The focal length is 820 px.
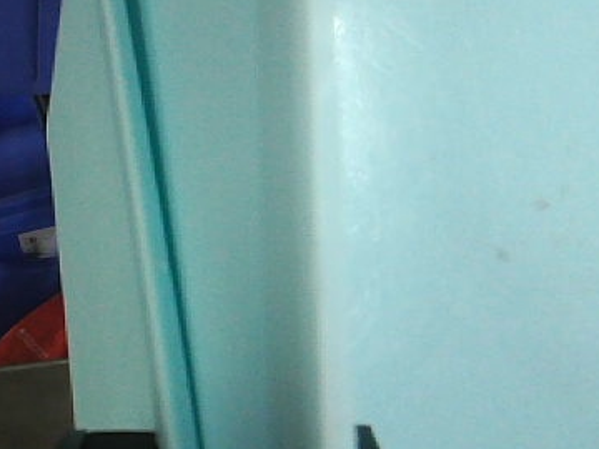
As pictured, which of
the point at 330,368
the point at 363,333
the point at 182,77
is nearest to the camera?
the point at 330,368

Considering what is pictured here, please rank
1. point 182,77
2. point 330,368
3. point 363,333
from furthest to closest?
point 363,333
point 182,77
point 330,368

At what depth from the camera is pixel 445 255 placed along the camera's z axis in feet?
0.646

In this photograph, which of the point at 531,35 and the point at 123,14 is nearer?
the point at 123,14

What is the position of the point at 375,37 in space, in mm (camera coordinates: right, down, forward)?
(17, -42, 191)

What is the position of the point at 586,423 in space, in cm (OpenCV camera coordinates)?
(7.1, 5.0, 21.7)

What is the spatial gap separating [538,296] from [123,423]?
116 millimetres

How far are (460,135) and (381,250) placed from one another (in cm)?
3.7

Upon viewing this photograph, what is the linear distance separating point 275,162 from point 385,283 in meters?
0.104

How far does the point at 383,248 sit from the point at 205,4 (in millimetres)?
93

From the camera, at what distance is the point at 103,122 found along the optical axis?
146mm

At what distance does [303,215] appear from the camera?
0.272 ft

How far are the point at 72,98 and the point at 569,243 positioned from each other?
13.0 cm

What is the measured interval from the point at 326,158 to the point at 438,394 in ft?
0.410

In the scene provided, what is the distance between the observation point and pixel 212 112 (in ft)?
0.343

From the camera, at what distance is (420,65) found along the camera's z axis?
0.647 ft

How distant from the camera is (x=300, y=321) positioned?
0.271 feet

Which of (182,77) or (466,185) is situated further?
(466,185)

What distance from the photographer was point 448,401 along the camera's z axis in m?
0.196

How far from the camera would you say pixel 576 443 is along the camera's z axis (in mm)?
216

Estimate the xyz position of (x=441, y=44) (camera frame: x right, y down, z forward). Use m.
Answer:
(0.033, -0.043, 0.201)

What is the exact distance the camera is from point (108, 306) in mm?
154
